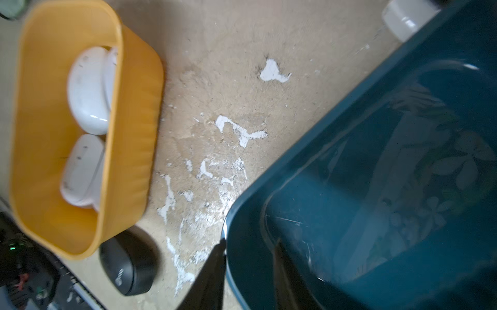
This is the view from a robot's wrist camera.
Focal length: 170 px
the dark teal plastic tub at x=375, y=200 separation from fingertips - 127mm.
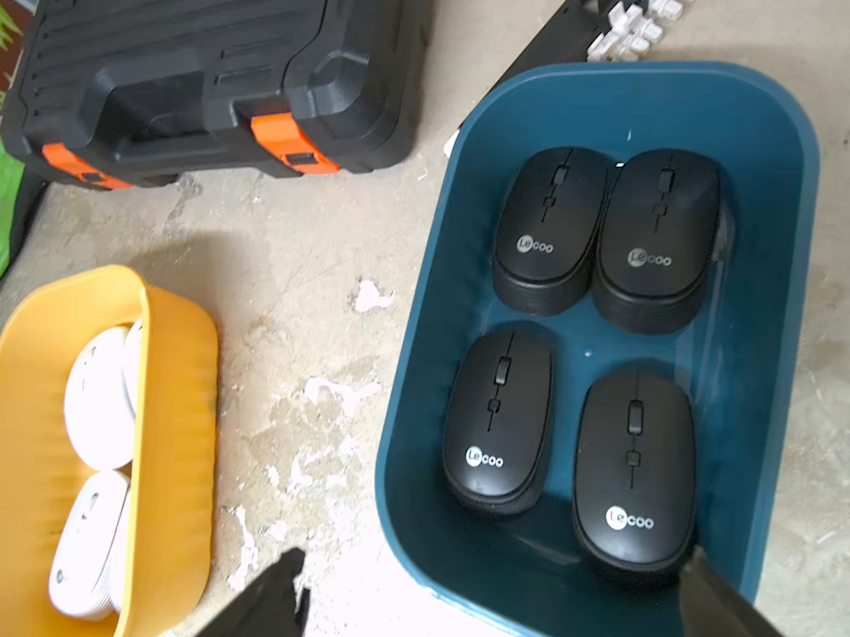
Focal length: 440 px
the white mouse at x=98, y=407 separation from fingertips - 375mm.
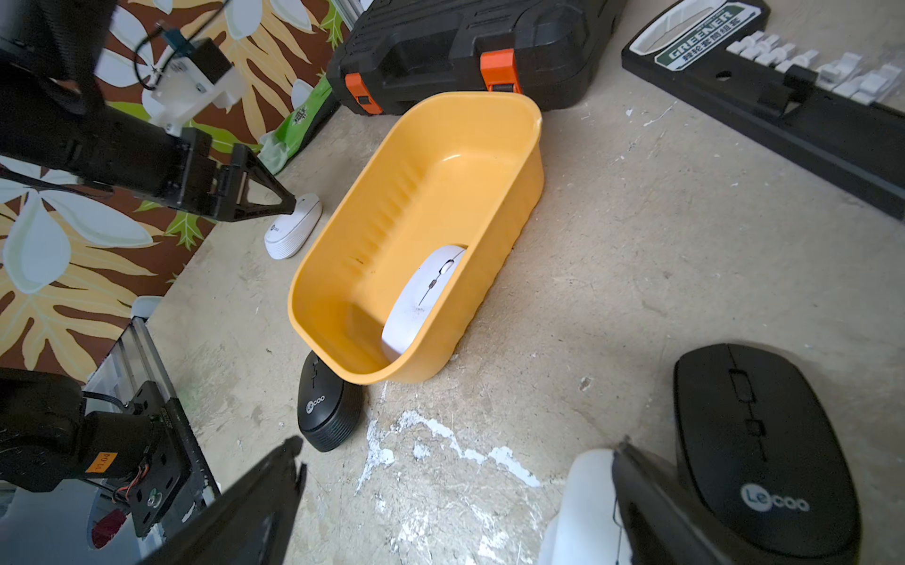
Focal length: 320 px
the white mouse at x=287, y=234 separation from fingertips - 396mm.
